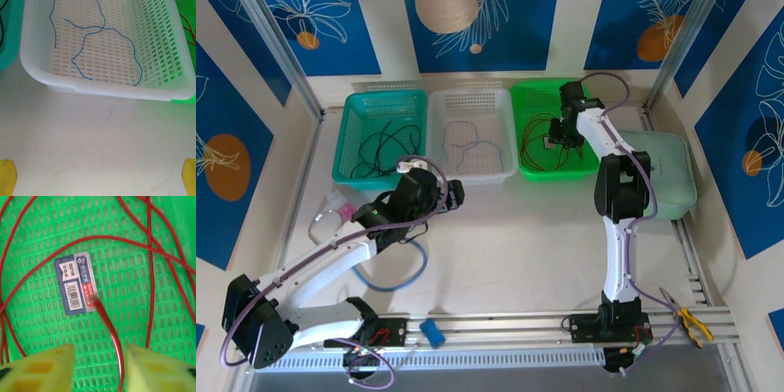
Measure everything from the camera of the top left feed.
**You're trying to reach the white basket at [108, 89]. Move left or right?**
right

**The white basket at [108, 89]: still ahead of the fingertips after they advance 7.9 cm in the direction they face?**
yes

